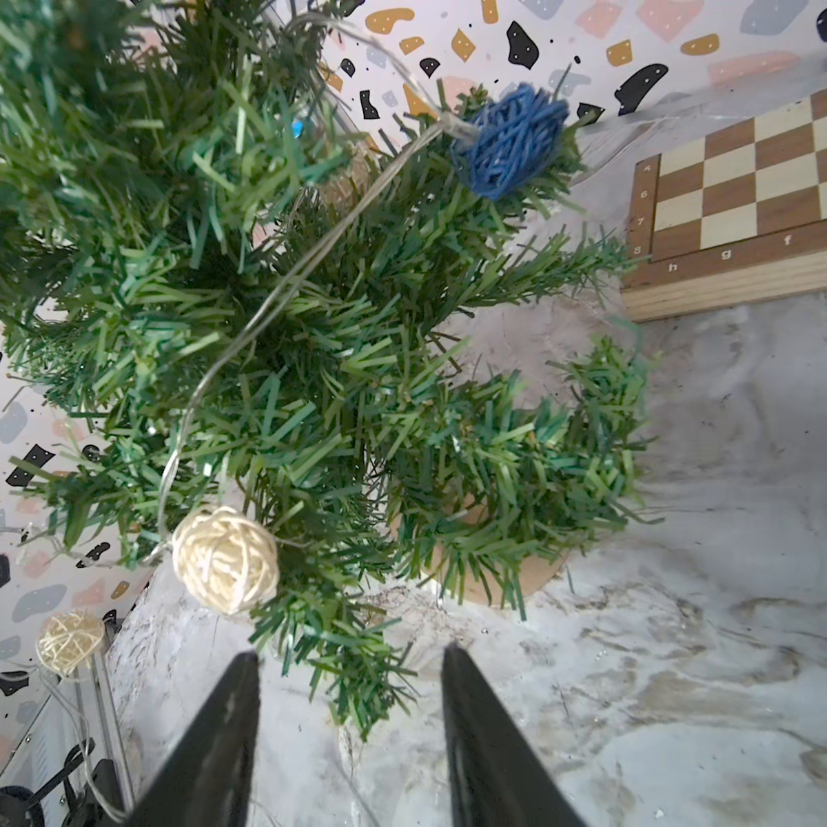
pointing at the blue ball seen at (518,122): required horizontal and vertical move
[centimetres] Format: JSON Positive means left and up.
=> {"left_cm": -4.5, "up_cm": 9.7}
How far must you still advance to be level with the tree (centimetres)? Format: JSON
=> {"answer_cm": 6.2}
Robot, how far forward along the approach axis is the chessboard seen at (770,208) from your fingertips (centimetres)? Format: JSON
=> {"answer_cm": 22.0}
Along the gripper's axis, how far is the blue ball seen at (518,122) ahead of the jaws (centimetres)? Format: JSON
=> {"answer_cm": 8.5}
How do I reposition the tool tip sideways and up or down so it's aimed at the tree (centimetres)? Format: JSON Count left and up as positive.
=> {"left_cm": 5.4, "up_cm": 8.1}
